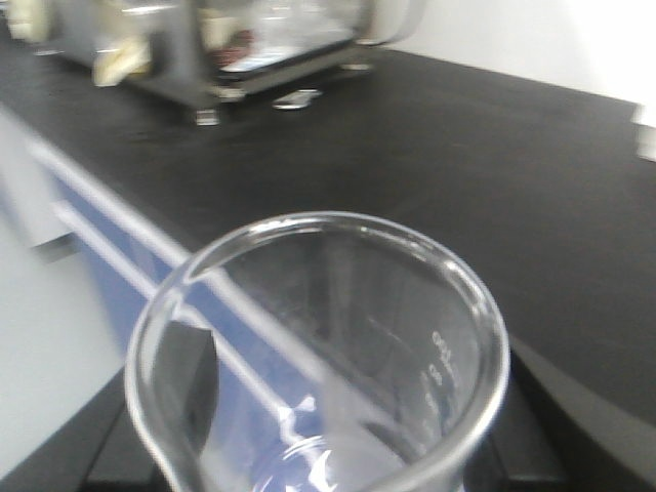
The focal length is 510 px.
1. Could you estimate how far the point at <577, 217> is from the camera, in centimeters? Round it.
58 cm or so.
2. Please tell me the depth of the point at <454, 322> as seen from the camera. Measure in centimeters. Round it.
I'd estimate 11 cm.
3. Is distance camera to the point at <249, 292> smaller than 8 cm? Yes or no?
No.
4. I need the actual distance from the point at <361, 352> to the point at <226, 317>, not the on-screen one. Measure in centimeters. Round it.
roughly 4 cm
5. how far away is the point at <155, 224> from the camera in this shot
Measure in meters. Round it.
Its depth is about 0.62 m.
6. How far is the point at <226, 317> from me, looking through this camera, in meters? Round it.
Approximately 0.14 m.
